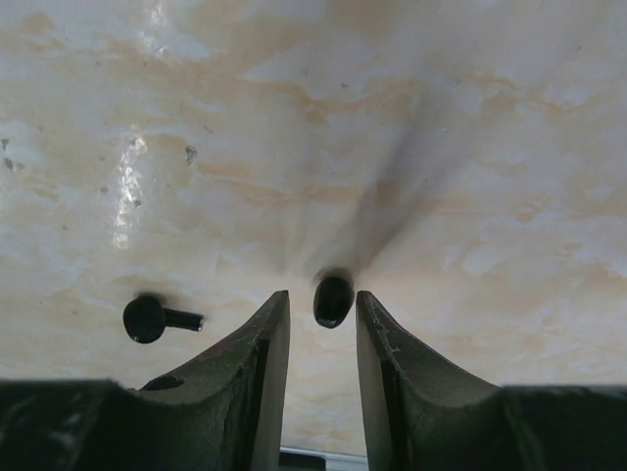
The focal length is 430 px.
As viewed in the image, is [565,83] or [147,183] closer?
[565,83]

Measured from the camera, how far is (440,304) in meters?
0.173

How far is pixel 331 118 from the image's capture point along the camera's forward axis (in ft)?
0.357

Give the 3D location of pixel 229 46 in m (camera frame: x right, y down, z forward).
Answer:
(-0.019, -0.042, 0.096)

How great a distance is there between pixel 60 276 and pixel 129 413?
15.2cm

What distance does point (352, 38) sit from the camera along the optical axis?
0.093 metres

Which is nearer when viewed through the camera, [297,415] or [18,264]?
[18,264]

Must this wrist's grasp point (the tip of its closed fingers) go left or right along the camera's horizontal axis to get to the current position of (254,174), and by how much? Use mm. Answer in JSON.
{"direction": "left", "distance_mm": 20}

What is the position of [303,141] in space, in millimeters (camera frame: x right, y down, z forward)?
(-3, -25, 114)

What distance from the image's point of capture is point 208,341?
0.660 feet

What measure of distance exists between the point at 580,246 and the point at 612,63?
7.0 cm

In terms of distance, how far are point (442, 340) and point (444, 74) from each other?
0.133 metres

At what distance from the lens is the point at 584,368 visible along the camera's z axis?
21.7cm

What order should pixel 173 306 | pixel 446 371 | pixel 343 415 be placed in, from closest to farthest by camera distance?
pixel 446 371, pixel 173 306, pixel 343 415

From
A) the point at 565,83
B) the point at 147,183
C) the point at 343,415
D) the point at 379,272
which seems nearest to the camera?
the point at 565,83

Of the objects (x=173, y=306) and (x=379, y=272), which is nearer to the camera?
(x=379, y=272)

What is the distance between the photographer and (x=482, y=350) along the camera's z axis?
0.202 meters

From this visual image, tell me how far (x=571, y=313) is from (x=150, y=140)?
17.7cm

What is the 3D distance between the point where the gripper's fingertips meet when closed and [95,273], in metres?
0.086

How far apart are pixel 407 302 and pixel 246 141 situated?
0.096 meters

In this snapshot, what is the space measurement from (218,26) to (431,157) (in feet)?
0.208

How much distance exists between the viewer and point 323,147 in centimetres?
11.6

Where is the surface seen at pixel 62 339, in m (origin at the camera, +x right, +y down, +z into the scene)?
(-0.117, 0.048, 0.201)

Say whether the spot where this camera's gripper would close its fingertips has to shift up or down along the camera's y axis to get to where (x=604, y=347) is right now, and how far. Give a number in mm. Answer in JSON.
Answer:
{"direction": "down", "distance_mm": 34}

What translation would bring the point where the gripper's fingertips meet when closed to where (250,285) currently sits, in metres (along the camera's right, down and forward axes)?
(-0.028, -0.002, 0.016)

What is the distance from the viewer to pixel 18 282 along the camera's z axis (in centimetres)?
16.7

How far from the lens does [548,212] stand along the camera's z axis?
0.132 meters
